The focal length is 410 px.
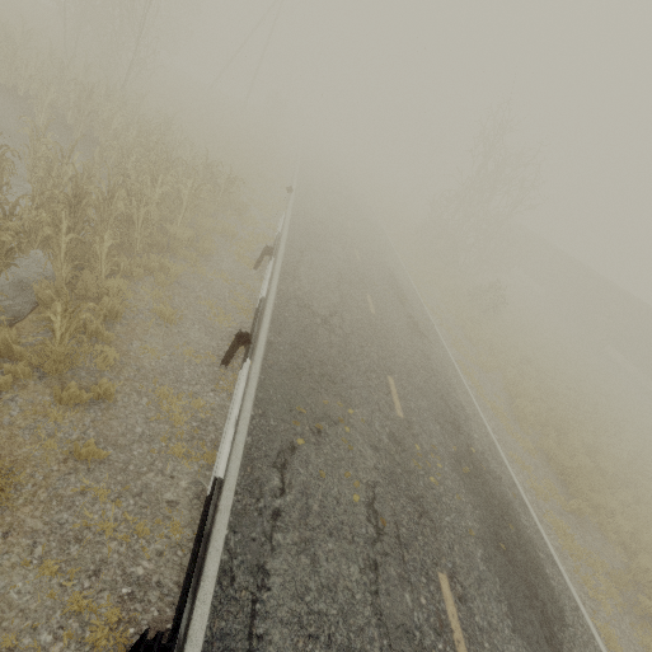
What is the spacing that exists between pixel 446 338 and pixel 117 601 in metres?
15.1

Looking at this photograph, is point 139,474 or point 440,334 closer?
point 139,474

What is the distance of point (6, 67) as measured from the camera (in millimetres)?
13070

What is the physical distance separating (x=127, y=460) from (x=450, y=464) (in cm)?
677

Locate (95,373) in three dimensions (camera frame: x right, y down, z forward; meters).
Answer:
(-3.60, 0.73, 6.17)

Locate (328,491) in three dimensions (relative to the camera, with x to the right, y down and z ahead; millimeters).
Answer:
(24, 2661, 6637)

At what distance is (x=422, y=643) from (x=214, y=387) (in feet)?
16.0

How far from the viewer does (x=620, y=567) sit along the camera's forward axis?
9541mm

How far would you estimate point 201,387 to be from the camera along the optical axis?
721cm

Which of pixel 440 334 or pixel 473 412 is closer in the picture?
pixel 473 412

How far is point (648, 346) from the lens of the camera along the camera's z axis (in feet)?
101

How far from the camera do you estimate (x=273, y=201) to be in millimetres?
19650

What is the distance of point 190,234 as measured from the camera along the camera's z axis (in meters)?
10.3

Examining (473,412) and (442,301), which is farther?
(442,301)

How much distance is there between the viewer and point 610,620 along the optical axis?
8.54 m

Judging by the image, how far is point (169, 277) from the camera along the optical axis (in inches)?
370

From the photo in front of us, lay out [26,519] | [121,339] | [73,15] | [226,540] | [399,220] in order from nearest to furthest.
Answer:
[26,519] → [226,540] → [121,339] → [73,15] → [399,220]

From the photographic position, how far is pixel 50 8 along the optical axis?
89.4 feet

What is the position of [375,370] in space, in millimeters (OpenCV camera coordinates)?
(1276, 1158, 10813)

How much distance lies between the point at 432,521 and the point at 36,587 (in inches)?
234

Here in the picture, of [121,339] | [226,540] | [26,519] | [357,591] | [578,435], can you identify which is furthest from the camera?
[578,435]
